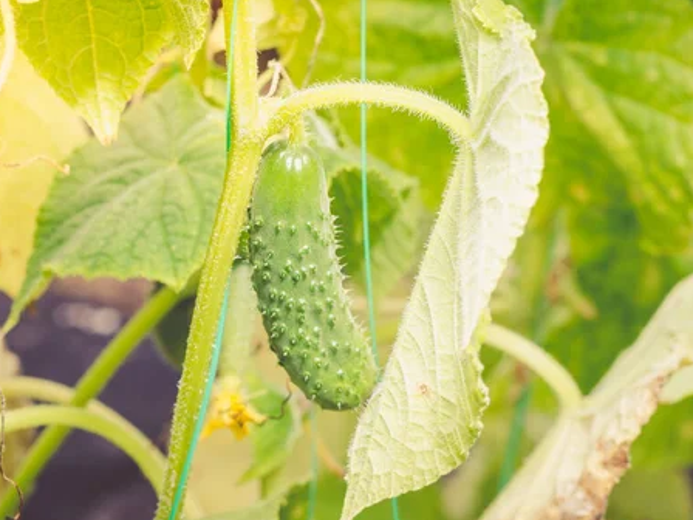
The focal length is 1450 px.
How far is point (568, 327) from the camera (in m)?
0.893
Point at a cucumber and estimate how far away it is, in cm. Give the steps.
Position in the image: (307, 282)
Edge pixels: (273, 143), (337, 409)
Apparent span = √((337 − 273)² + (409 − 143)²) = 274 px
Physical span ≈ 8.8 cm
Depth = focal length × physical span / apparent span = 1450 × 8.8 / 274 = 46.6 cm
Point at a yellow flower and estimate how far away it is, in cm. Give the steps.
Position in the image: (231, 410)
Edge pixels: (223, 378), (238, 438)
Apparent span = √((238 − 223)² + (438 − 378)²) = 62 px
Physical span ≈ 2.3 cm
Depth = focal length × physical span / apparent span = 1450 × 2.3 / 62 = 53.8 cm
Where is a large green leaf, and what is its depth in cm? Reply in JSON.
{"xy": [457, 262], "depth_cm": 45.7}
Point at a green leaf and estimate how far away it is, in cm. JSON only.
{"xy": [645, 102], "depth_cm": 74.2}
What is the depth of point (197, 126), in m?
0.581
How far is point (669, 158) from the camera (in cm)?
73.5
